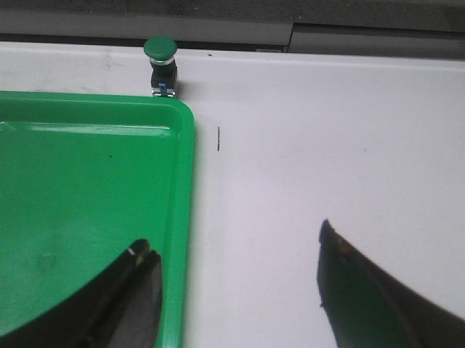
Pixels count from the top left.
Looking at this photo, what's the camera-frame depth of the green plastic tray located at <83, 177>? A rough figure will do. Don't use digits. Thirty-nine centimetres.
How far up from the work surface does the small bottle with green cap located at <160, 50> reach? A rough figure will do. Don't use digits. Seven centimetres.
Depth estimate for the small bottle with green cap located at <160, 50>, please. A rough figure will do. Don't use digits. Forty-one centimetres.
